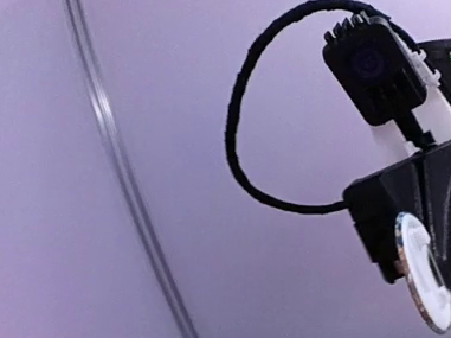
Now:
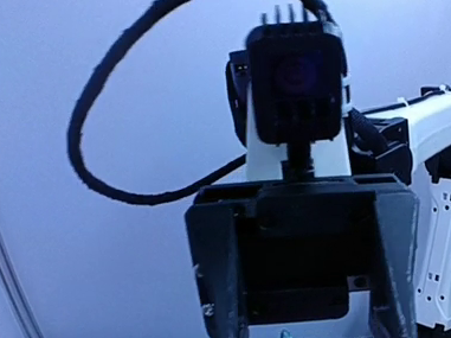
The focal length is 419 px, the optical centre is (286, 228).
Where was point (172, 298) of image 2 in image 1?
[340, 305]
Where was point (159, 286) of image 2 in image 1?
[327, 293]
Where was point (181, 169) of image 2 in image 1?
[346, 175]
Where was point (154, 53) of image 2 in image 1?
[308, 67]
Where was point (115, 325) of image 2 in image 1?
[281, 335]
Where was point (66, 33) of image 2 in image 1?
[218, 55]
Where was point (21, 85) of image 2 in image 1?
[178, 108]
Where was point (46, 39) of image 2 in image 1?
[199, 63]
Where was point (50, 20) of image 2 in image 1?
[200, 45]
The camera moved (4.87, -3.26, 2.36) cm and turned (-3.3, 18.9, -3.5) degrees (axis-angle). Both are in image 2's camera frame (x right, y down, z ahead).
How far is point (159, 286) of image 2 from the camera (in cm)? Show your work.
In image 1: (327, 293)
Lens distortion: too large to triangulate
Depth ≈ 75.6 cm
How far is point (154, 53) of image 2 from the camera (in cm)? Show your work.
In image 1: (308, 67)
Lens distortion: too large to triangulate
Depth ≈ 59.5 cm
